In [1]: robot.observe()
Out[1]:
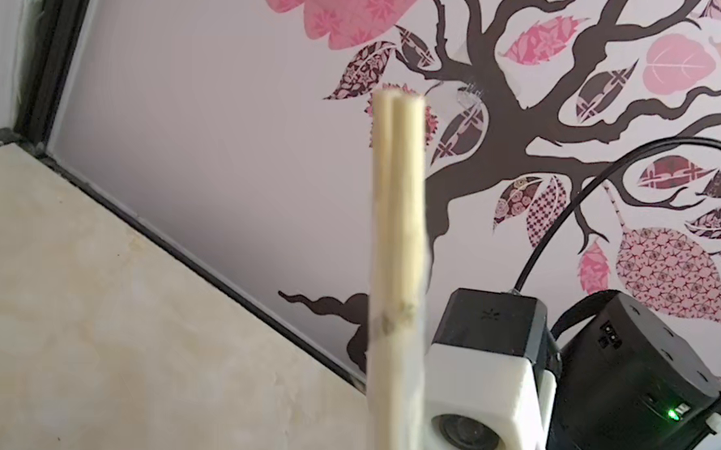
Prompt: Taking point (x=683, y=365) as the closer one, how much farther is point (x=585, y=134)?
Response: roughly 0.41 meters

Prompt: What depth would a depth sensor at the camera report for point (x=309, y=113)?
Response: roughly 0.70 meters

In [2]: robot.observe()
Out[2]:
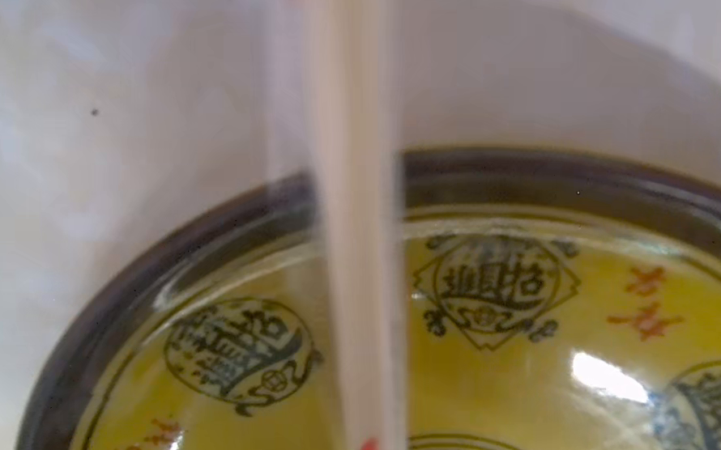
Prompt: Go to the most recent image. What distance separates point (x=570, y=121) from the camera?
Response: roughly 0.07 meters

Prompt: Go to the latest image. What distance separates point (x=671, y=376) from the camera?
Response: roughly 0.08 meters

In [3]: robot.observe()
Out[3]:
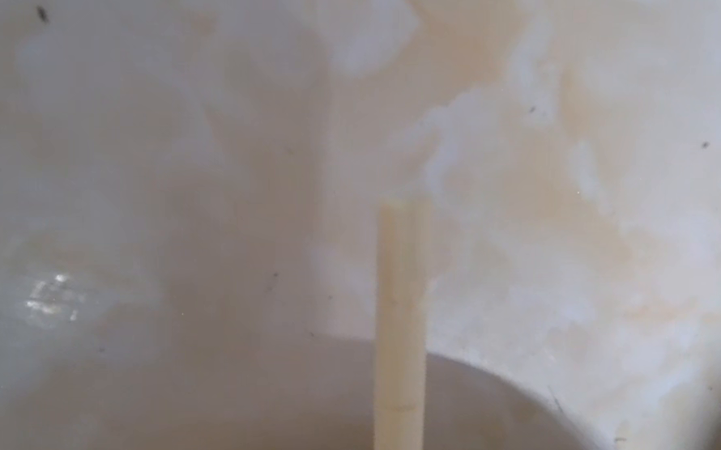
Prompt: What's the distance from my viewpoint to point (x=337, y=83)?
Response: roughly 0.07 meters

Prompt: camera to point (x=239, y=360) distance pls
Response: roughly 0.08 meters

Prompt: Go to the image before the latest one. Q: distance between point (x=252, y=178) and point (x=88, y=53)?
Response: roughly 0.03 meters

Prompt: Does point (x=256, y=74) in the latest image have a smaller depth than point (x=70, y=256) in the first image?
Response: yes

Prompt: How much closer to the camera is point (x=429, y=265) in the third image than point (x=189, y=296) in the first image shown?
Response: 0.57 meters

